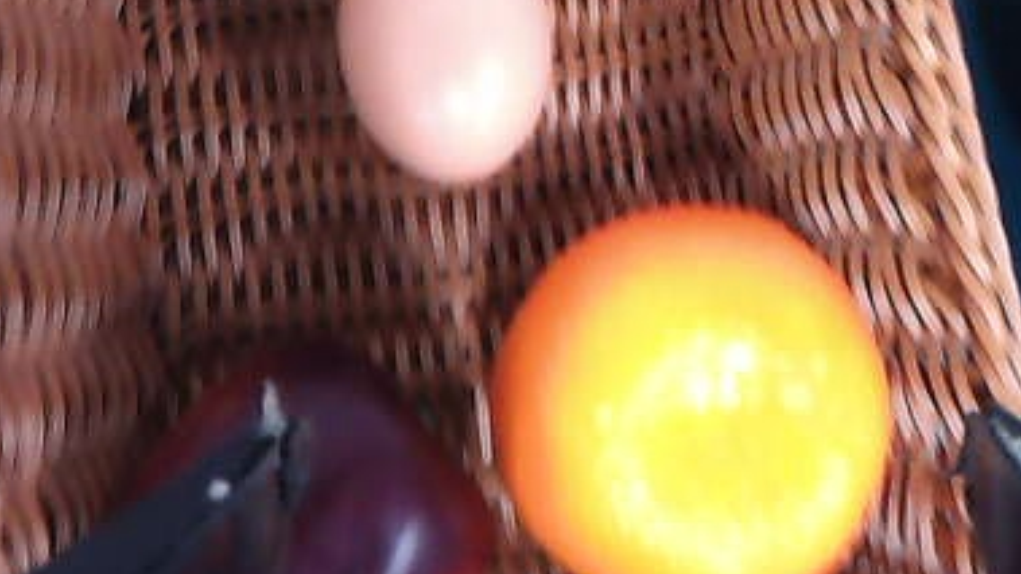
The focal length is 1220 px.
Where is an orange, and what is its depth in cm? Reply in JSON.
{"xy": [693, 419], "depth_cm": 21.6}
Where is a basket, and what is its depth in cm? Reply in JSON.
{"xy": [136, 184], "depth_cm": 25.2}
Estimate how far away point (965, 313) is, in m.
0.245
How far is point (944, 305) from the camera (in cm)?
24.8
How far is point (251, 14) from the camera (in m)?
0.269
